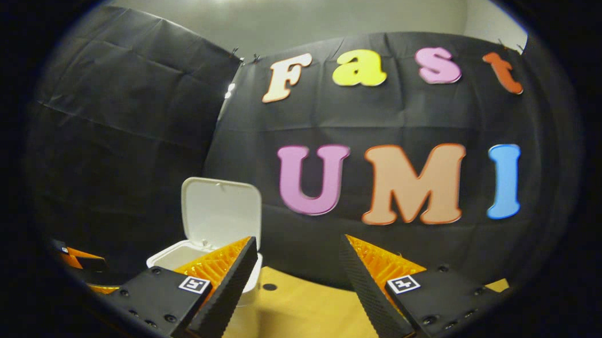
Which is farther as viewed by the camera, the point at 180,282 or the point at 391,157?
the point at 391,157

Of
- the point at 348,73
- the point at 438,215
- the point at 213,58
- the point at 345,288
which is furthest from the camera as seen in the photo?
the point at 213,58

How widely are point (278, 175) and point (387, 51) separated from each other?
0.847 metres

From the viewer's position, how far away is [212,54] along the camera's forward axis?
100.6 centimetres

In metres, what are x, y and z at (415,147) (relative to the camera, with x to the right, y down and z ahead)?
(0.393, -0.085, 0.557)

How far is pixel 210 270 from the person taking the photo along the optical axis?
90 millimetres

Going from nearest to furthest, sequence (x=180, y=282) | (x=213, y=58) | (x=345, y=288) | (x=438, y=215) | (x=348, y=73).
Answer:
1. (x=180, y=282)
2. (x=438, y=215)
3. (x=345, y=288)
4. (x=348, y=73)
5. (x=213, y=58)

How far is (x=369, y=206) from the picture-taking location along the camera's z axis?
0.601m

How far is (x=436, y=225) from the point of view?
1.554 ft

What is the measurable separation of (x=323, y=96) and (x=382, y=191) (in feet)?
1.677

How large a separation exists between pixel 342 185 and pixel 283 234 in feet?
1.078

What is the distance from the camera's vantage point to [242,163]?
885 millimetres

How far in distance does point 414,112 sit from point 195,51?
1.362 m

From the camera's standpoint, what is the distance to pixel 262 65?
1.021m

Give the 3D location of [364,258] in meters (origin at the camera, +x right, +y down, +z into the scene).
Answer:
(0.044, 0.069, 0.111)

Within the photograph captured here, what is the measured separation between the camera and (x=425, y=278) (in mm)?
65

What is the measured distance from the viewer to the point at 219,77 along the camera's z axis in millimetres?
1056

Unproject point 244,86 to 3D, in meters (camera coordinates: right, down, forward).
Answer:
(-0.350, -0.593, 1.046)

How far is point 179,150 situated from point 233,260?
1009mm

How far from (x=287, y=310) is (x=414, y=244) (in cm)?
48.3

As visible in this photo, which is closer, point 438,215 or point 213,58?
point 438,215

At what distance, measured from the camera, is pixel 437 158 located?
513 millimetres
